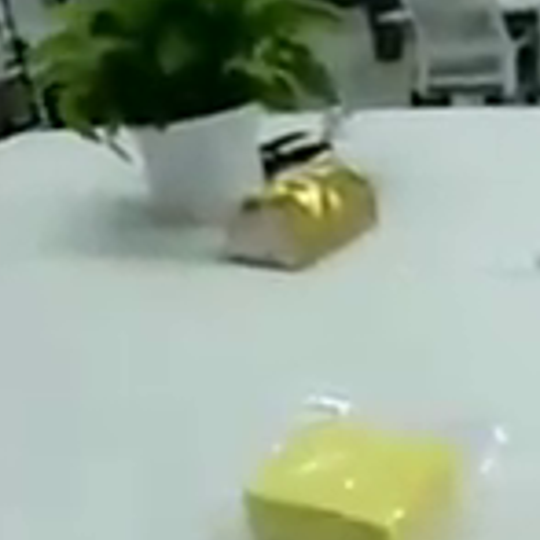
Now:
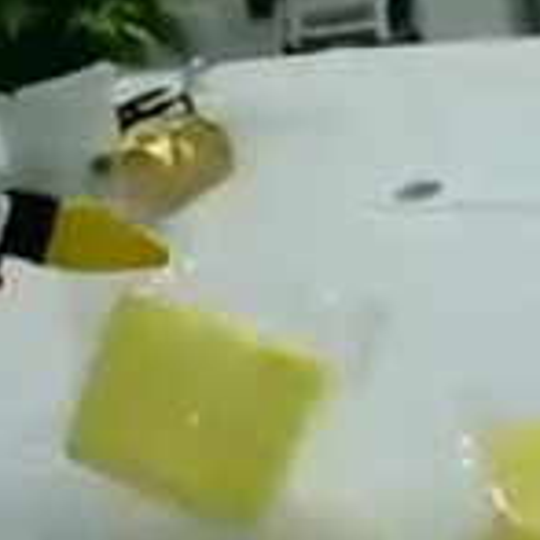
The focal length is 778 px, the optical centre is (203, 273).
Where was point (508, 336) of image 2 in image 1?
out of view
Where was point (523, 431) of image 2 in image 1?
out of view
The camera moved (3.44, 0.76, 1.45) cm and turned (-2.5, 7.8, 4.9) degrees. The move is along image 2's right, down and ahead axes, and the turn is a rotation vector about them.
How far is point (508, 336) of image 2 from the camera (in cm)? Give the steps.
Same point in image 1: out of view, so can't triangulate
Estimated depth ≈ 41.9 cm
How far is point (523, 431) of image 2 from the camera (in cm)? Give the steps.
Same point in image 1: out of view, so can't triangulate
Estimated depth ≈ 29.2 cm
